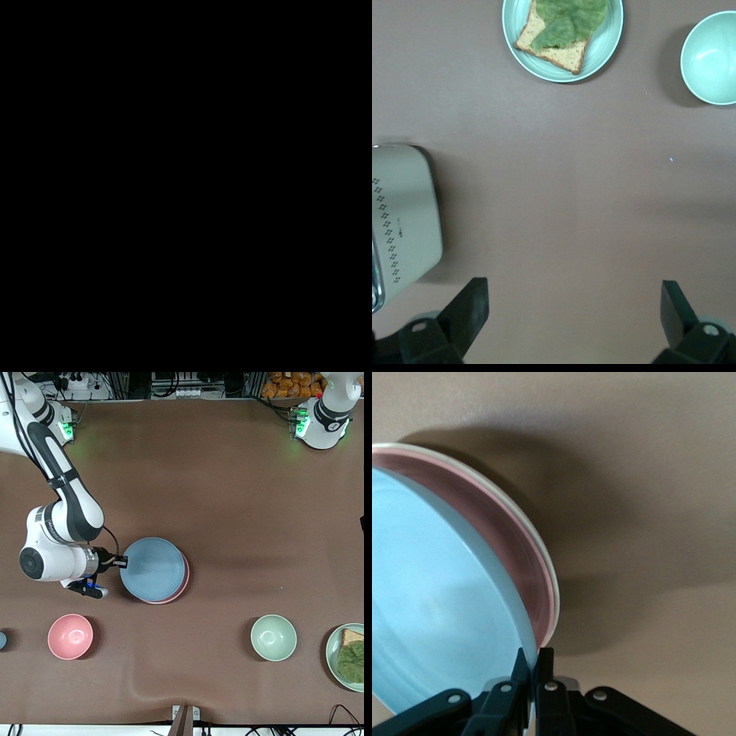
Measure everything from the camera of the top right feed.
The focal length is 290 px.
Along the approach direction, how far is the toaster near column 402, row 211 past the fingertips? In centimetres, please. 30.4
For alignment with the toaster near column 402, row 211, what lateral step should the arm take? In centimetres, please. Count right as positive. -29.8
